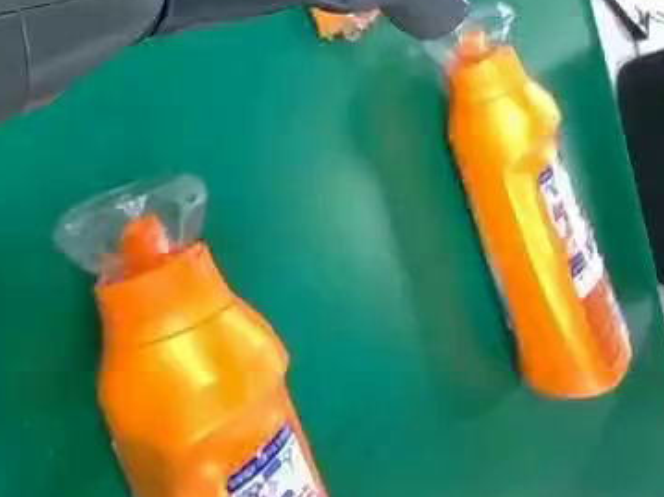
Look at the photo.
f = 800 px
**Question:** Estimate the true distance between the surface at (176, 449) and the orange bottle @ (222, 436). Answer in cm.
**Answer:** 1.7 cm

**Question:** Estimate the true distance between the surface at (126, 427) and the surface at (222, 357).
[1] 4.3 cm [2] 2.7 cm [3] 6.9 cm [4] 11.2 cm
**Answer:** [1] 4.3 cm

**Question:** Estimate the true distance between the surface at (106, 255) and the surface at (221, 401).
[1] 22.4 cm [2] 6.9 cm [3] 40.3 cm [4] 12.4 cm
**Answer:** [2] 6.9 cm

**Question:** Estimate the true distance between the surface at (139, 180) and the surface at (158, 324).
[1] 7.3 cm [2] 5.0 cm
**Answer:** [1] 7.3 cm

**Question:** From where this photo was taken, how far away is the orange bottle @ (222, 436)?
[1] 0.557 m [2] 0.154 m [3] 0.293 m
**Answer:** [3] 0.293 m

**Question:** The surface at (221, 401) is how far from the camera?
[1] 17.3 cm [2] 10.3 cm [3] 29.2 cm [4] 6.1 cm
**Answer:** [3] 29.2 cm

